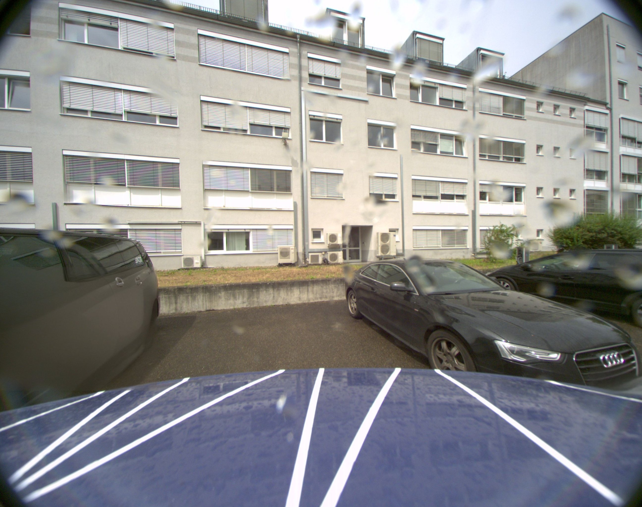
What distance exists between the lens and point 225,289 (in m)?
6.27

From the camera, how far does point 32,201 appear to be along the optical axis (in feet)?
30.2

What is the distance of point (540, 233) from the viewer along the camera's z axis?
16673 mm

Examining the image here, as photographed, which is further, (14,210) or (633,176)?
(633,176)

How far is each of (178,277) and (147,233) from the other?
10.6ft

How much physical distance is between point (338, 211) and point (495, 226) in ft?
36.8

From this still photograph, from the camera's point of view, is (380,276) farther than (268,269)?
No

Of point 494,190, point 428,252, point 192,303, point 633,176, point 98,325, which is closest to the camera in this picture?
point 98,325

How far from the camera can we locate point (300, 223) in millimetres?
11893

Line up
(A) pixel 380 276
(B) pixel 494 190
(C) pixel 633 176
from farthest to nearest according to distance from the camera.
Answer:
(C) pixel 633 176
(B) pixel 494 190
(A) pixel 380 276

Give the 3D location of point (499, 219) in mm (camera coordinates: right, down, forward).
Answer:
(12101, -2487, 15380)

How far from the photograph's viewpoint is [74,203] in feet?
31.4

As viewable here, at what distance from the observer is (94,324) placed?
9.43ft

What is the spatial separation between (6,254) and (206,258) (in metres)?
9.08

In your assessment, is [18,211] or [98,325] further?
[18,211]

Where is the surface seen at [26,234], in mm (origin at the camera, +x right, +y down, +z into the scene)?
(-11932, -864, 9105)

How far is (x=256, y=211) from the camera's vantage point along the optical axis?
37.5 feet

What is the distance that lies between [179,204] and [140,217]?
1722mm

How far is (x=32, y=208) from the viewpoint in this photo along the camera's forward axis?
29.9ft

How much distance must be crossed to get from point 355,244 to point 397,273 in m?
12.1

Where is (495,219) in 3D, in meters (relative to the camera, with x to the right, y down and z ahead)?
(11.73, -2.45, 15.28)

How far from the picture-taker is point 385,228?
13.2 metres

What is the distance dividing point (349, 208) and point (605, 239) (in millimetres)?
12808
